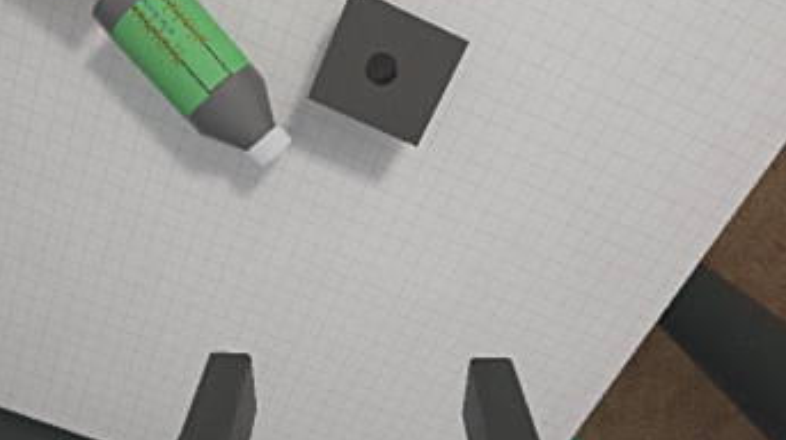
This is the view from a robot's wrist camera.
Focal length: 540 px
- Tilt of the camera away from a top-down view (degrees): 20
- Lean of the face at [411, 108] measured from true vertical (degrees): 90
